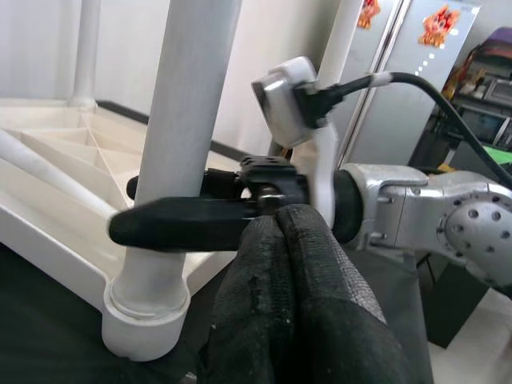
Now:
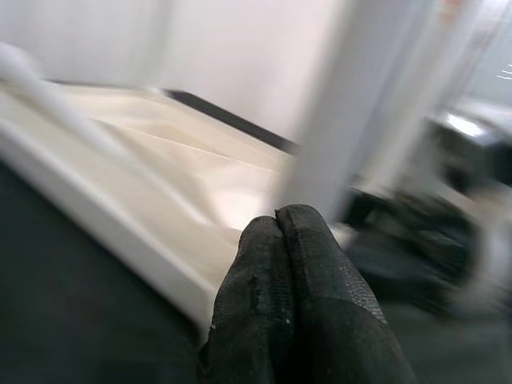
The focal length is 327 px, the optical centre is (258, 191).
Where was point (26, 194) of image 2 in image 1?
out of view
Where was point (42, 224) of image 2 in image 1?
out of view
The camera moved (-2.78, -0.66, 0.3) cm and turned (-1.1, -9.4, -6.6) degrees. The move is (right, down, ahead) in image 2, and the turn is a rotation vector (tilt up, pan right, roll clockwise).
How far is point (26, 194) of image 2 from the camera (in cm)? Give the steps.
Match in image 1: out of view, so can't triangulate
Estimated depth ≈ 27.1 cm
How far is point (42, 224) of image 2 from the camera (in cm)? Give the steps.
Match in image 1: out of view, so can't triangulate
Estimated depth ≈ 24.6 cm
